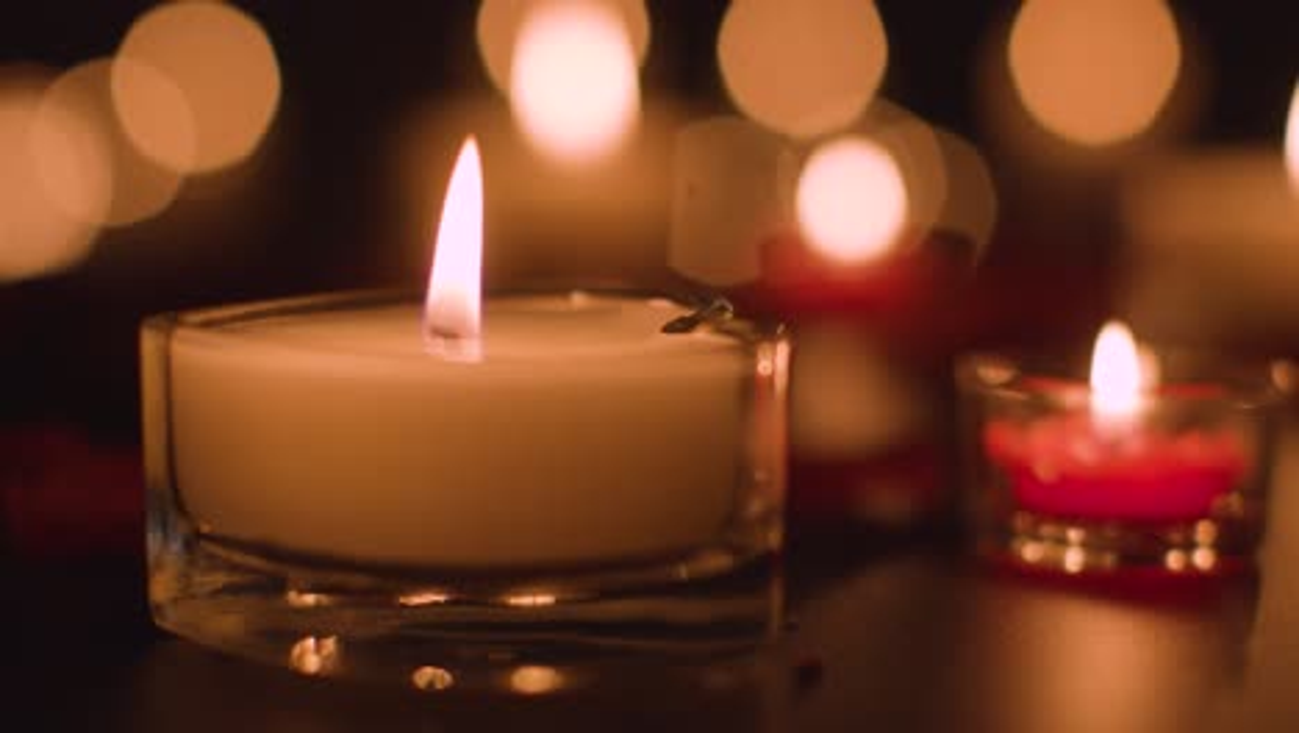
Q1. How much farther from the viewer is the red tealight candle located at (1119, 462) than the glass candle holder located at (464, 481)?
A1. 3.8 inches

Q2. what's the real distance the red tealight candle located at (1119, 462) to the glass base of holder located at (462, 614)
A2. 5.4 inches

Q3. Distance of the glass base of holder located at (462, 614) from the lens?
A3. 15.3 inches

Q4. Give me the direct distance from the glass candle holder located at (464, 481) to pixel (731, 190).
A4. 6.5 inches

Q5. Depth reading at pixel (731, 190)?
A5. 21.3 inches

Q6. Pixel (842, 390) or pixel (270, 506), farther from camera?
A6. pixel (842, 390)

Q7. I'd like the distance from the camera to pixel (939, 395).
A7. 23.1 inches

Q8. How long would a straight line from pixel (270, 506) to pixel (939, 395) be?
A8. 8.6 inches

